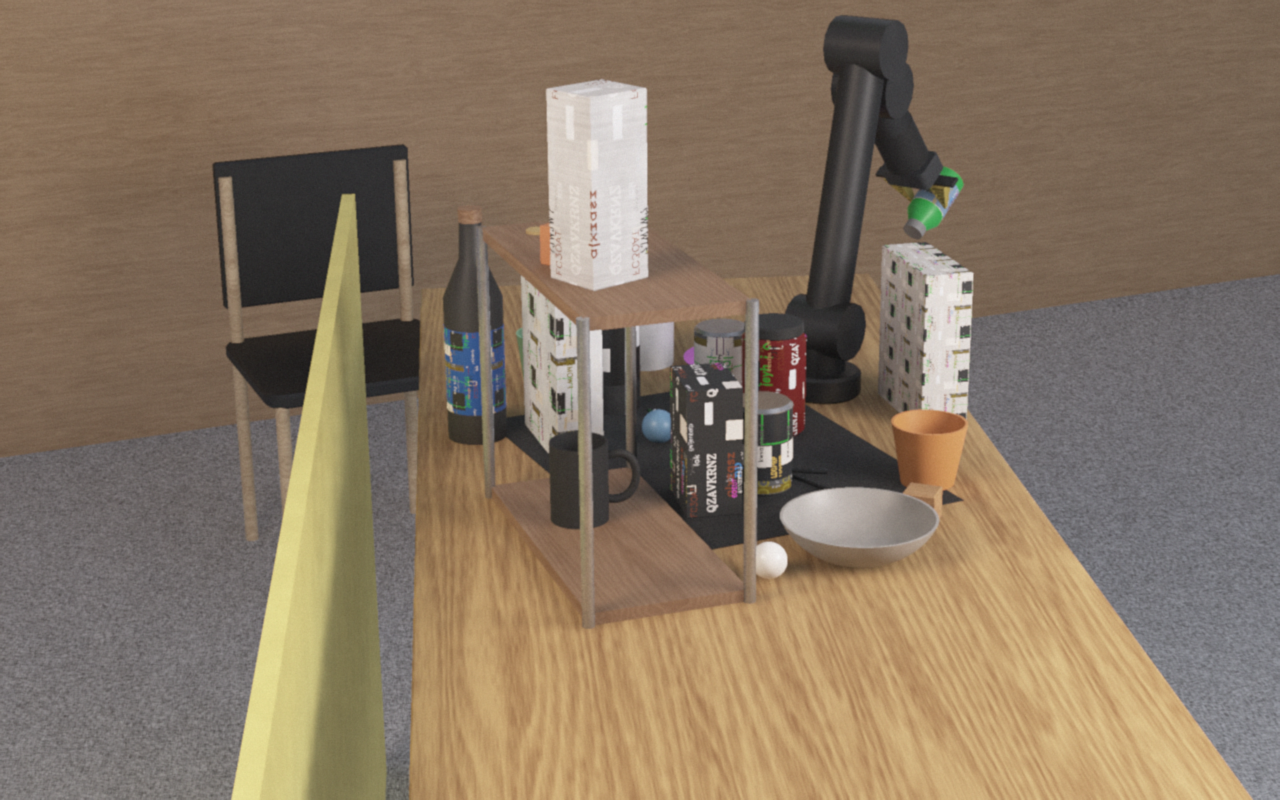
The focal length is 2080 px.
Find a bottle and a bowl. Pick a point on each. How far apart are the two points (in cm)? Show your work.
Bottle: pixel (929, 208), depth ~ 295.8 cm
Bowl: pixel (859, 525), depth ~ 236.7 cm
Gap across the image ~ 44.6 cm
Depth gap = 295.8 - 236.7 = 59.1 cm
Straight-line distance = sqrt(gap across the image**2 + depth gap**2) = sqrt(44.6**2 + 59.1**2) = 74.0 cm
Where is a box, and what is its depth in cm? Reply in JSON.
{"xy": [924, 329], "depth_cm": 264.2}
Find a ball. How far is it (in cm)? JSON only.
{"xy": [770, 560], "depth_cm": 223.2}
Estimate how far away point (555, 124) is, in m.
2.110
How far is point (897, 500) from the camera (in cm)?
236.6
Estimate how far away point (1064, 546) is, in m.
2.331
